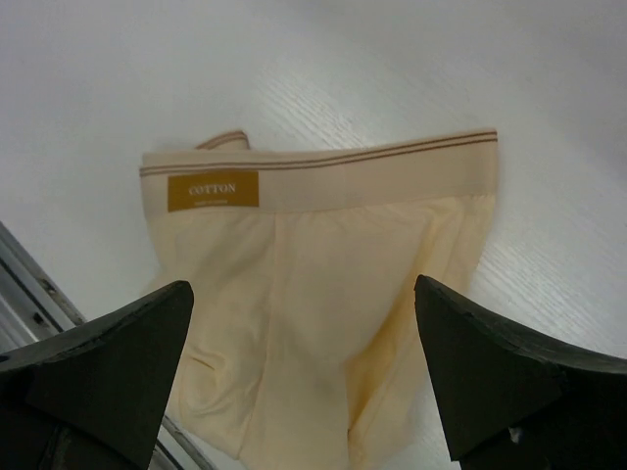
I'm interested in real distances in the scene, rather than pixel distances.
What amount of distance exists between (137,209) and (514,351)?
262mm

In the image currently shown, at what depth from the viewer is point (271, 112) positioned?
255mm

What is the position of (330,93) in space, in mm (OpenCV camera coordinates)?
(10, -92, 246)

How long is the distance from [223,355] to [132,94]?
0.196 meters

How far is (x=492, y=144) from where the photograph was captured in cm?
21.6

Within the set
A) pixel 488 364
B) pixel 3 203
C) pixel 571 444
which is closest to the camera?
pixel 571 444

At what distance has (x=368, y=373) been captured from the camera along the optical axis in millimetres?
219

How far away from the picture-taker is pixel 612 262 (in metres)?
0.211

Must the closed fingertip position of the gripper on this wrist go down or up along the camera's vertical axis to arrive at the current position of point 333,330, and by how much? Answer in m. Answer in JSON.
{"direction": "down", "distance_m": 0.035}

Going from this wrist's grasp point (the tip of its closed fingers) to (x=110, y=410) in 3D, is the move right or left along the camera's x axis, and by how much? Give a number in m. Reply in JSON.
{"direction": "left", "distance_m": 0.044}

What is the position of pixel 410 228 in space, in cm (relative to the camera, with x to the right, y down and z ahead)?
(5.8, -0.5, 23.4)

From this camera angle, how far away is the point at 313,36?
0.817 feet

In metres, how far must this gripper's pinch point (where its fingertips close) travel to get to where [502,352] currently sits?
0.083

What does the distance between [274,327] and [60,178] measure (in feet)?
0.669

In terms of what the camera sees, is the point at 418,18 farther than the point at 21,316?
No

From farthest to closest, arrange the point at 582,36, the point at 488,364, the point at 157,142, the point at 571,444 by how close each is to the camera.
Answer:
the point at 157,142 → the point at 582,36 → the point at 488,364 → the point at 571,444

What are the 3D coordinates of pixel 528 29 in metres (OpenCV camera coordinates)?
(0.123, -0.120, 0.221)

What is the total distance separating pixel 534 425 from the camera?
0.223 ft

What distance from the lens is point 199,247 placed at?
9.38 inches

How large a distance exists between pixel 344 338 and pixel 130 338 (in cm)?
14.4

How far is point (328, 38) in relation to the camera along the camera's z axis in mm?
247

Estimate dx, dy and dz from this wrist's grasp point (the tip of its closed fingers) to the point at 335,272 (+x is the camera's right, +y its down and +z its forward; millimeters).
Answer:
(18, 2, 92)

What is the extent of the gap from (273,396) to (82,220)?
19.2 cm

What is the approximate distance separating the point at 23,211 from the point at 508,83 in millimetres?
354

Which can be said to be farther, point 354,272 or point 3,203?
point 3,203

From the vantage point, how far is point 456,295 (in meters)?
0.120

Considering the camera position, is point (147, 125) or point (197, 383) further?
point (147, 125)
